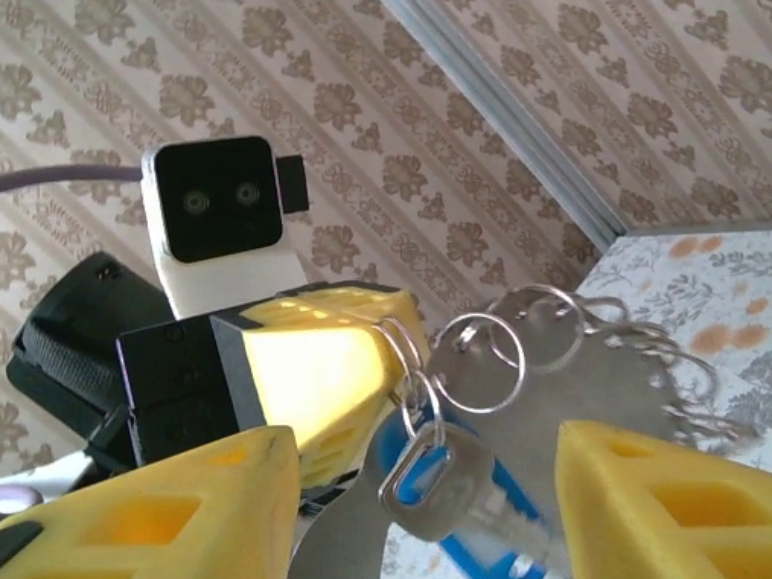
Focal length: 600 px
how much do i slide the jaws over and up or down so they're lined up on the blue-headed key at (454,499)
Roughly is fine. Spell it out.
Right: one centimetre, down: four centimetres.
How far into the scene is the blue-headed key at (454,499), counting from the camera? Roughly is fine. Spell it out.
Thirteen centimetres.
